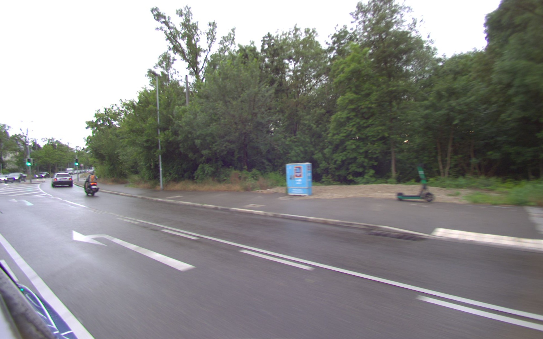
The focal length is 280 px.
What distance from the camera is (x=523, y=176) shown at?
623 inches

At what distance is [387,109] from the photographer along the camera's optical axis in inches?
681

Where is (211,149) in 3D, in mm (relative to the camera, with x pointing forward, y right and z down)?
(17832, -3545, -1154)

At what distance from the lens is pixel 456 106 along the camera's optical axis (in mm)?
13899

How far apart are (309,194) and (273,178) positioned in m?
5.54

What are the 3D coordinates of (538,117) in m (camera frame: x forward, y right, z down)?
(12.67, 12.20, -2.22)

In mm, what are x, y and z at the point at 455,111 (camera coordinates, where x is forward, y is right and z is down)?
(14470, 9660, -2837)

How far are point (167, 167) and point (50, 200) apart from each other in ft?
23.3

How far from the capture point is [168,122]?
19734mm

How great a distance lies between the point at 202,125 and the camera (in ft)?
60.3

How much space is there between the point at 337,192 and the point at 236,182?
6689mm

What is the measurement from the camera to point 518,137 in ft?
46.7

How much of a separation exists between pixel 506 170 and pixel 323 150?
11.3 m

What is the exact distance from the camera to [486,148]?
16.6 meters

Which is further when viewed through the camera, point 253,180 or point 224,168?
point 224,168

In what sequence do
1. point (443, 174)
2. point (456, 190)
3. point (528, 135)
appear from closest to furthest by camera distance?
point (456, 190)
point (528, 135)
point (443, 174)

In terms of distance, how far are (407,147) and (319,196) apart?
445 inches

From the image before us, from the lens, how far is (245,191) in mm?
15891

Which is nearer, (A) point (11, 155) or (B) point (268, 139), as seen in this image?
(B) point (268, 139)

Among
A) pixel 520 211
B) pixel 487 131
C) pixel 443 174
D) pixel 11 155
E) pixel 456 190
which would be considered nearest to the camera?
pixel 520 211

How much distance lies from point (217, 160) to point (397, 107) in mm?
12549

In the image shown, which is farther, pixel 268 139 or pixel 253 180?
pixel 268 139

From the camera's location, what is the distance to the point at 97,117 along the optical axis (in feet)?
259
